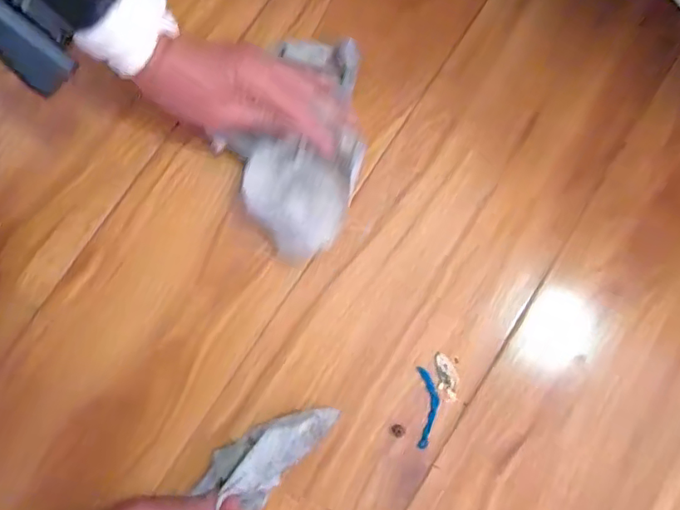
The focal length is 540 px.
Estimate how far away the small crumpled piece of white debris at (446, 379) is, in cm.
38.3
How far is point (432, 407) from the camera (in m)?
0.38
